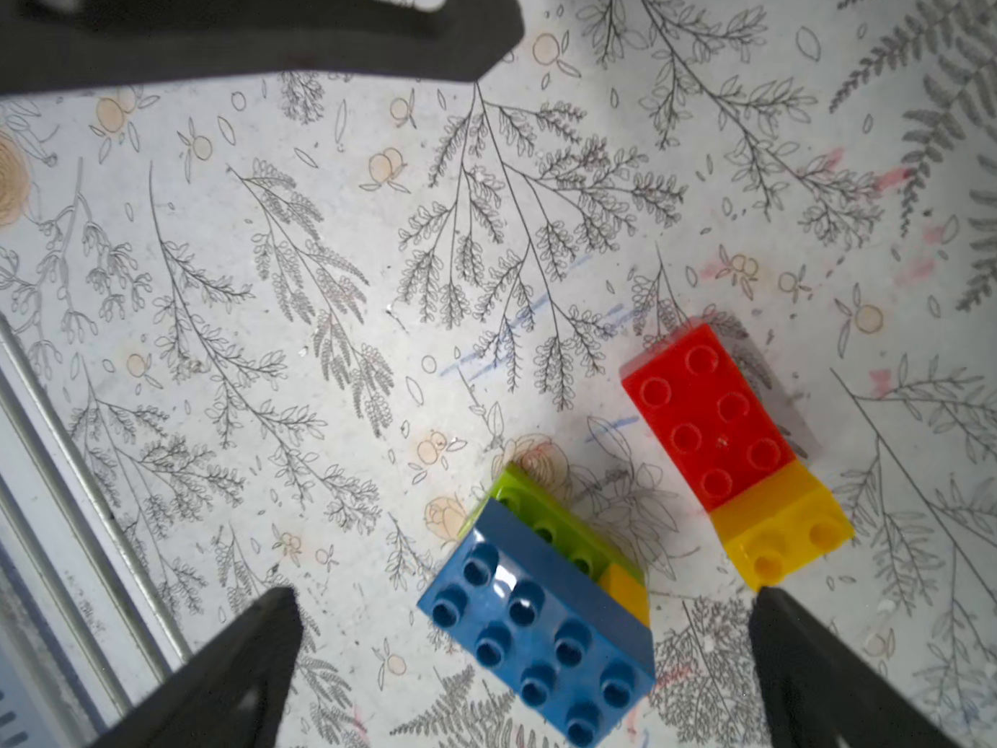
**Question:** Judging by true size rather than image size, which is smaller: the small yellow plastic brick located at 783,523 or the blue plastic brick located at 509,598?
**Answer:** the small yellow plastic brick

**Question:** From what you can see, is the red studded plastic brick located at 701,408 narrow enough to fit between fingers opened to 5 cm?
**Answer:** yes

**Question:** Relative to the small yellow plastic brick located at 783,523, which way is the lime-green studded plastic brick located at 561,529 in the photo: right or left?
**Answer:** left

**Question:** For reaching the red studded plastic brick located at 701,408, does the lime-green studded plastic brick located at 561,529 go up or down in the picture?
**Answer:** up

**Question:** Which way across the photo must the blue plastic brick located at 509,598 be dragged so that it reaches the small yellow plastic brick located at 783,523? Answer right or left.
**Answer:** right

